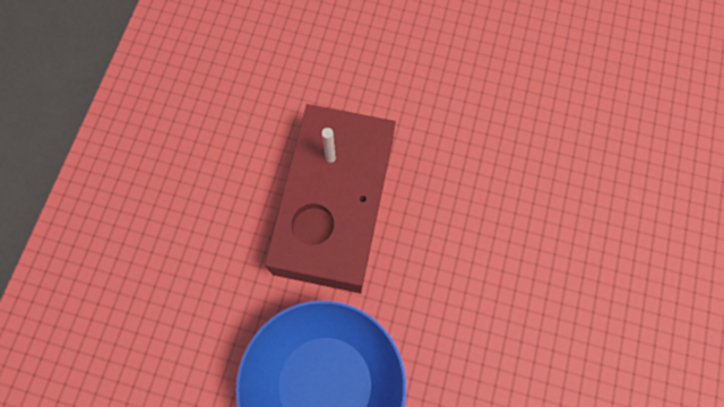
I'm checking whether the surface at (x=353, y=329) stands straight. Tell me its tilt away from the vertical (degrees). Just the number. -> 31
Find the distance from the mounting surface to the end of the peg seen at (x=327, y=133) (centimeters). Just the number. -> 3.6
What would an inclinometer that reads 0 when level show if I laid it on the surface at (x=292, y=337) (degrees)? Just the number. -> 55
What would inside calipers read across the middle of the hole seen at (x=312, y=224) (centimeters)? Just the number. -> 2.4
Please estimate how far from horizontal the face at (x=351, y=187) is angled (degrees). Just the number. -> 0
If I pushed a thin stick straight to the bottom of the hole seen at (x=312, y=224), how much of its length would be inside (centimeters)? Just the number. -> 1.0
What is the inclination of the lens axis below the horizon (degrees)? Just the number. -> 73
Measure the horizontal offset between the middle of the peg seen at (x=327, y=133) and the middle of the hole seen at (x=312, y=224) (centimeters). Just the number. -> 4.1
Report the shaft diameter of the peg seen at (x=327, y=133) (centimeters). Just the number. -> 0.6
